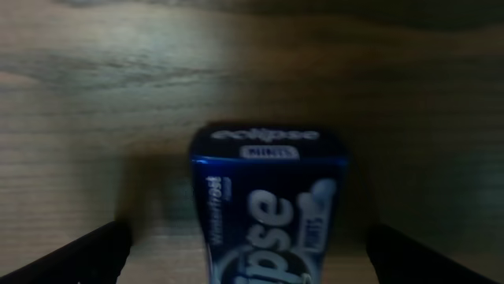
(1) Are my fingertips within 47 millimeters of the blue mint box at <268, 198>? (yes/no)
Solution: yes
